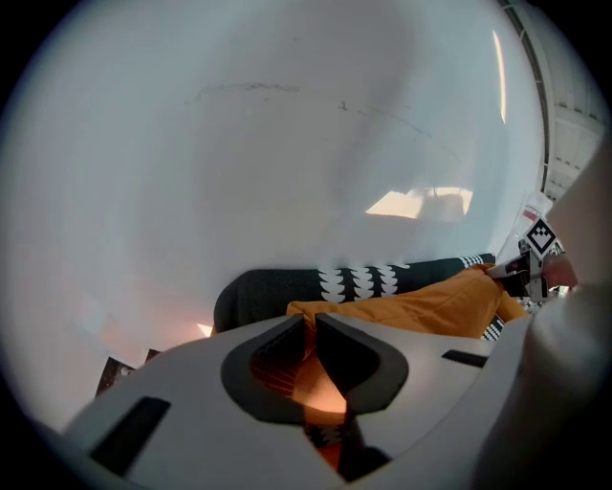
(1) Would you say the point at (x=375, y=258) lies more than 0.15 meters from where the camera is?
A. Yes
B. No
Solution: A
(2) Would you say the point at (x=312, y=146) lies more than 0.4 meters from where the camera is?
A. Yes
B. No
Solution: B
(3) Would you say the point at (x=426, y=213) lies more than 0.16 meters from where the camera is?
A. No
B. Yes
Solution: B
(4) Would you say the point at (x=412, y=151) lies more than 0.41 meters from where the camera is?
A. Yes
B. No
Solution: B
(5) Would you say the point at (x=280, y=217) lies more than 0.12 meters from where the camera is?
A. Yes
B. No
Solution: A
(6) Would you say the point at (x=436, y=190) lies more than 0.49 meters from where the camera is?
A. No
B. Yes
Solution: A
